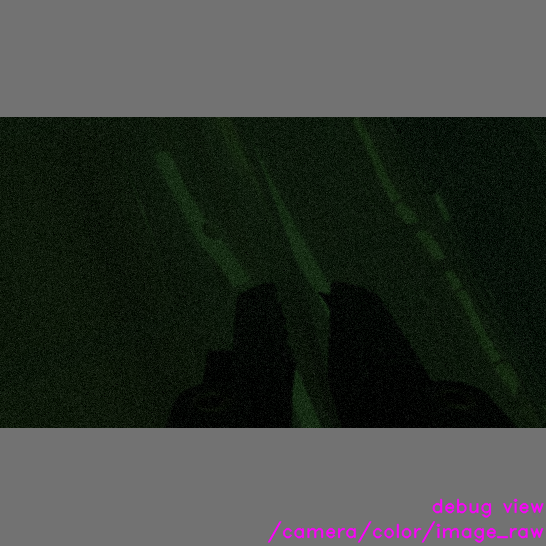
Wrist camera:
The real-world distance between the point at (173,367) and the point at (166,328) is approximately 2.3 cm.
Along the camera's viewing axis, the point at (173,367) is 26.5 cm out.
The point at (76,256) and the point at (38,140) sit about 7.8 cm from each other.
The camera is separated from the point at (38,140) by 28.5 cm.
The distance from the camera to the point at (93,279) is 26.6 cm.
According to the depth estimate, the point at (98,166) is 28.6 cm from the camera.
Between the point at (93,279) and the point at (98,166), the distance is 7.0 cm.
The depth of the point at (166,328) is 26.9 cm.
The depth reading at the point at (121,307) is 26.5 cm.
